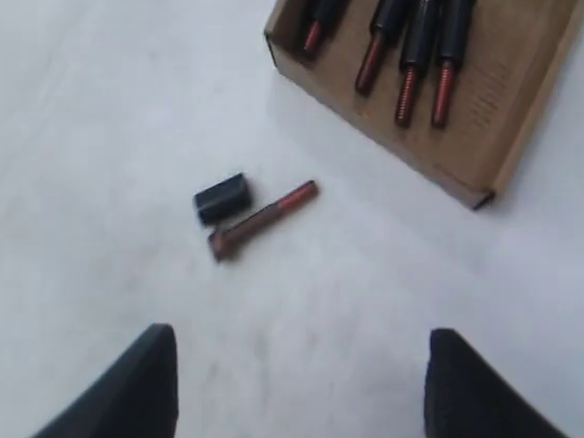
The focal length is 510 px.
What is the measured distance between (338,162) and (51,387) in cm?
20.6

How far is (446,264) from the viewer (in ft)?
0.927

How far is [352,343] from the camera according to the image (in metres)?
0.284

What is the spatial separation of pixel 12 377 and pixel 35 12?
0.222 metres

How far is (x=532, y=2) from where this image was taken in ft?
0.915

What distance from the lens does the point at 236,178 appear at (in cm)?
28.1

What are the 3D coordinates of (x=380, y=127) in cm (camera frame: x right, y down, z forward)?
(4.9, -5.1, 28.2)

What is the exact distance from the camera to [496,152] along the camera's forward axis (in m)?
0.272

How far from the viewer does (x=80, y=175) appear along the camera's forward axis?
311 millimetres

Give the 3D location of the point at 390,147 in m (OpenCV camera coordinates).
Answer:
(0.054, -0.040, 0.279)

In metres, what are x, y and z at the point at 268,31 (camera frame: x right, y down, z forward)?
(-0.012, -0.097, 0.264)

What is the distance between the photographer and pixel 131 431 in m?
0.086

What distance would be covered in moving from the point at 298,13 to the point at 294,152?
0.076m

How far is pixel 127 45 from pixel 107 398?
27.3 centimetres

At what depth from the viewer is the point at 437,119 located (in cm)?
27.0

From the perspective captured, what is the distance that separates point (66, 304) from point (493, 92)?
26.9 centimetres

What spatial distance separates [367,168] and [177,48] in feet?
0.449

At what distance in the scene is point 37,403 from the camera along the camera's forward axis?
29.5cm
